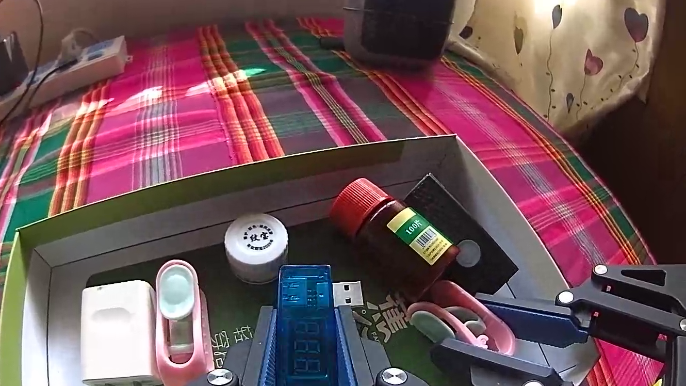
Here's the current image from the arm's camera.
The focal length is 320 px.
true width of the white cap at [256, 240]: 0.026 metres.
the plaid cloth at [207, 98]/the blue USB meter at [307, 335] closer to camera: The blue USB meter.
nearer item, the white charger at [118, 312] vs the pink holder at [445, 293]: The white charger.
